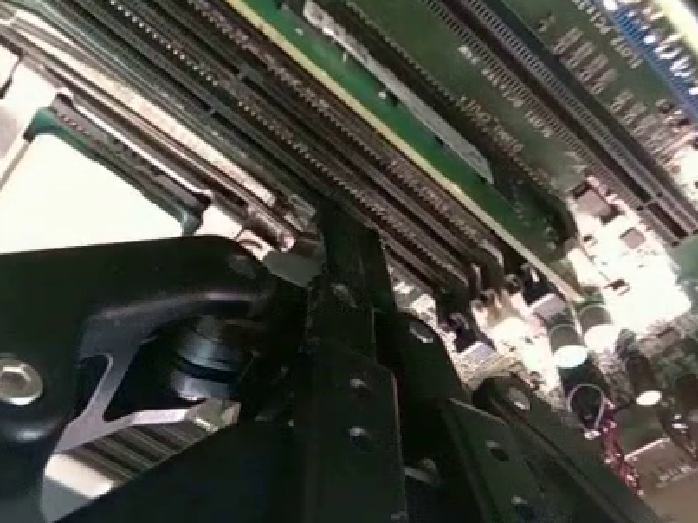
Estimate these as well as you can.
Operator: How far is point (570, 134) away from point (390, 260), in centimeters?
Robot: 4.9 centimeters.
Operator: farther from camera: point (577, 383) than point (28, 7)?
Robot: Yes.
Operator: Compared with point (390, 260), is point (570, 134) farther from the camera?
Robot: No.
Operator: Is point (16, 458) nearer to the camera than point (527, 54), or the other way round?
Robot: Point (16, 458).
Operator: I want to know how far point (77, 118) is from the camera. Report lengths in centimeters.
Robot: 14.6 centimeters.
